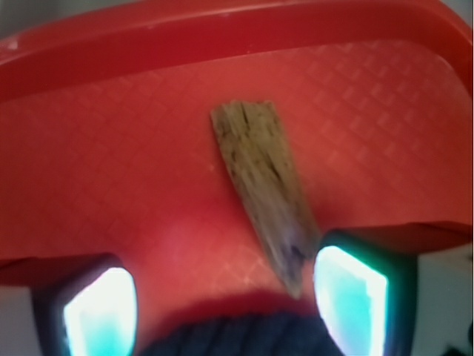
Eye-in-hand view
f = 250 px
Query: how long is the wood chip at <261, 182>
In cm, please.
Result: 6.2 cm
Query: I'm curious how wide the wood chip at <261, 182> is. In cm, please.
Result: 2.0 cm
Query: i need the depth for the wood chip at <261, 182>
In cm, please.
Result: 7.5 cm
